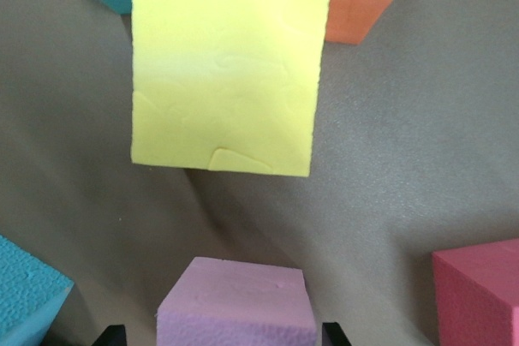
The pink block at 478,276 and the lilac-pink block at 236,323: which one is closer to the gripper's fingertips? lilac-pink block
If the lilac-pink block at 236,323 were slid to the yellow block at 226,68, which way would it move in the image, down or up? up
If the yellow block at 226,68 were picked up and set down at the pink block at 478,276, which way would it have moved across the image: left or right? right
